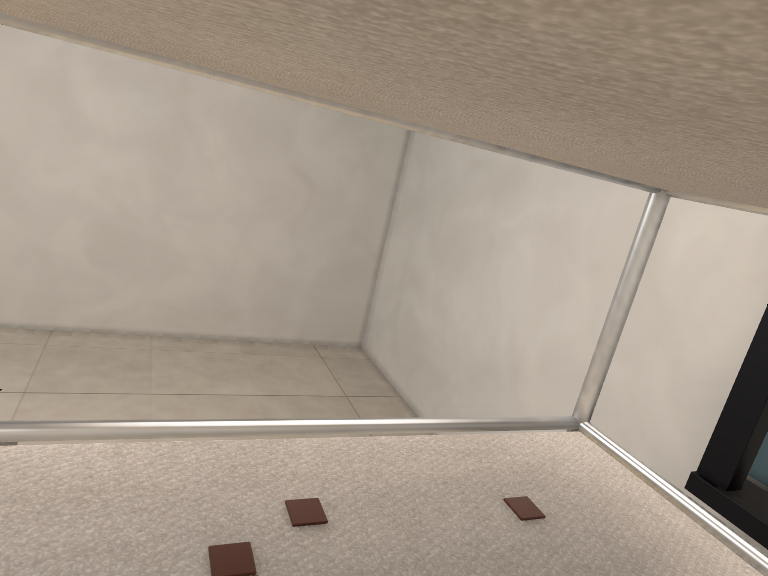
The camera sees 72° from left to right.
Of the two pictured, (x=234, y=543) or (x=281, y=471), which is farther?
(x=281, y=471)

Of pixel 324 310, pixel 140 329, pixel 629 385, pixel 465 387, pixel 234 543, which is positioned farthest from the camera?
pixel 324 310

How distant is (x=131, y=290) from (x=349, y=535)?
297.1cm

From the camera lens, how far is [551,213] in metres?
2.09

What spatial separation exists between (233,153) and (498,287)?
166.7 centimetres

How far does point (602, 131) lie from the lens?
20.6cm

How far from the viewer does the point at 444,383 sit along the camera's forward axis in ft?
8.76

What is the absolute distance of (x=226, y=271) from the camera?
3.14 metres

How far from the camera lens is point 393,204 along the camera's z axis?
3.42 m

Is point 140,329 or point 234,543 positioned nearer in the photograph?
point 234,543

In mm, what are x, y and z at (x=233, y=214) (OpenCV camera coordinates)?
(-877, -429, 3055)

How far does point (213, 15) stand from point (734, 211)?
1650mm

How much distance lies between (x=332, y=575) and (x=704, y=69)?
13.01 inches

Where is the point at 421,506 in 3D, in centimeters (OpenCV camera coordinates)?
(2.9, 17.1, 41.0)

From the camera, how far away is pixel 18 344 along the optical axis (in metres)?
2.65

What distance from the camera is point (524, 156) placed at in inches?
19.02

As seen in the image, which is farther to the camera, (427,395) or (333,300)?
(333,300)

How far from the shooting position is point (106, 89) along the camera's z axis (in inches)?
103.39

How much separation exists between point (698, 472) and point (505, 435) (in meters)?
1.05

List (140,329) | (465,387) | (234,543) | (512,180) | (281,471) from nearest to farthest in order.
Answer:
(234,543) → (281,471) → (512,180) → (465,387) → (140,329)

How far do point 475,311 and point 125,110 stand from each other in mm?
2044

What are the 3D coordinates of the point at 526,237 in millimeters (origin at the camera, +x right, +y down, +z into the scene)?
(602, -213, 2213)

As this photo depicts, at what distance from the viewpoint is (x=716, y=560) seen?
428 mm
